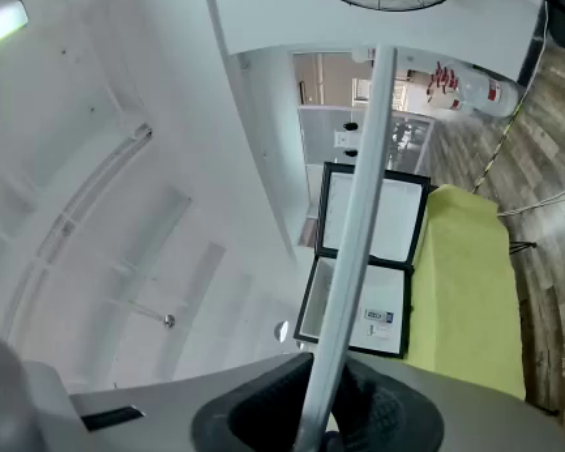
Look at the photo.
Using depth, how far is the point at [394, 384] from the point at [249, 254]? No need to be exact. Answer in a sentence.
=> That's roughly 3.8 m.
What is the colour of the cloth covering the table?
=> The cloth is yellow-green.
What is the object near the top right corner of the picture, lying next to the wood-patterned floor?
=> It appears to be a large clear plastic bottle with red markings.
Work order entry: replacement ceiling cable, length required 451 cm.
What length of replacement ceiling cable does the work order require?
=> 451 cm.
From where the camera sits, does the point at [334, 365] lie nearer than the point at [249, 254]? Reply YES or NO.
=> YES
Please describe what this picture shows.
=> The picture shows a sideways, wide-angle view of a room with a white ceiling, an open black-edged case on a cloth-covered table, a wood-patterned floor, and a gripper in the foreground holding a long pale strip.
